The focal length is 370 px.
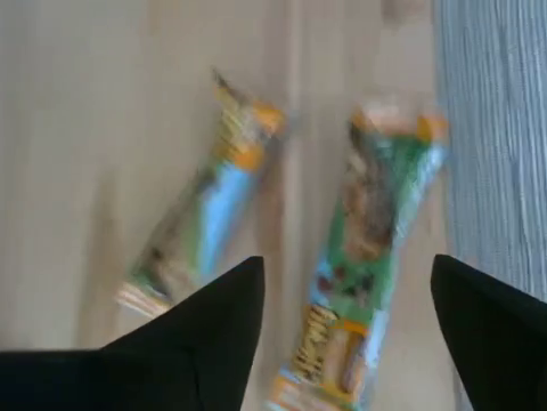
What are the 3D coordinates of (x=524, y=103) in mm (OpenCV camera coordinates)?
(99, -40, 135)

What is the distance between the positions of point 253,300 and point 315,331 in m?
0.070

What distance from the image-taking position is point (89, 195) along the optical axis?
219 mm

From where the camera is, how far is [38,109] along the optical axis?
241 mm

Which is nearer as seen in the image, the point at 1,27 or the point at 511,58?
the point at 511,58

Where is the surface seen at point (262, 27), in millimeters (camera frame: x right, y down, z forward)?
(-5, -88, 184)

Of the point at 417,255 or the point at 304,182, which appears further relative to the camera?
the point at 304,182

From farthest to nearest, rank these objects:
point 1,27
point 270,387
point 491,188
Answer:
1. point 1,27
2. point 270,387
3. point 491,188

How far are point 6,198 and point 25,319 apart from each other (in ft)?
0.245

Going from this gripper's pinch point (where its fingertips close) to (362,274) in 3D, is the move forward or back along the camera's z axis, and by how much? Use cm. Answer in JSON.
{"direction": "forward", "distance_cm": 3.5}

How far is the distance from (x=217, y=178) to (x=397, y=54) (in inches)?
3.79

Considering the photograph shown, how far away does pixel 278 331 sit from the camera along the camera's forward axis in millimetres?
168

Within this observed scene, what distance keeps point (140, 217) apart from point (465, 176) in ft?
0.526

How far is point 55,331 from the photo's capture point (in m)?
0.221

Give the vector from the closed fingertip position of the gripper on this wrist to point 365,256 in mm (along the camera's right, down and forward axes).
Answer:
(13, 1, 36)

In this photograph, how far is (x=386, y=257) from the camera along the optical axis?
13.9 cm

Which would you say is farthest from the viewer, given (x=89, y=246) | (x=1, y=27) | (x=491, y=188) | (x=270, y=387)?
(x=1, y=27)

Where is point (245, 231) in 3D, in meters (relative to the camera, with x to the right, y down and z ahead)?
(-0.013, 0.012, 0.179)

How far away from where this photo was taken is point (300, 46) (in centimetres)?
17.5

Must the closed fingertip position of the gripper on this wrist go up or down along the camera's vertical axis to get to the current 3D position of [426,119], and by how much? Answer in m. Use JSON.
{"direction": "up", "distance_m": 0.055}

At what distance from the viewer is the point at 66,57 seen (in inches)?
9.26

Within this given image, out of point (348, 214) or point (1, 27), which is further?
point (1, 27)

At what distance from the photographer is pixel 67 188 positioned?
8.89 inches

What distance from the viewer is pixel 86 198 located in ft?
0.721

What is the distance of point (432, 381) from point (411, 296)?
34 millimetres

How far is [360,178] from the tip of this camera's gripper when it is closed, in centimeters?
5.4

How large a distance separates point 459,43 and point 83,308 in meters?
0.230
